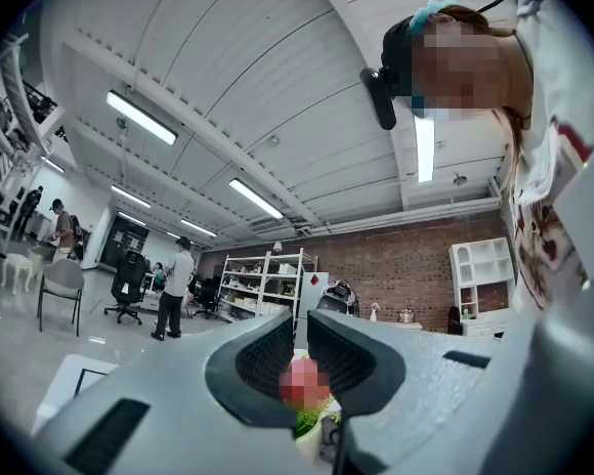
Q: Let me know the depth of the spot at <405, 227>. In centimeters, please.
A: 271
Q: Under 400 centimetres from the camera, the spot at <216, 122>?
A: yes
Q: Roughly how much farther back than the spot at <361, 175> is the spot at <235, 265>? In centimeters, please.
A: 268
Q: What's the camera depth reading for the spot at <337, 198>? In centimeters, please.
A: 297
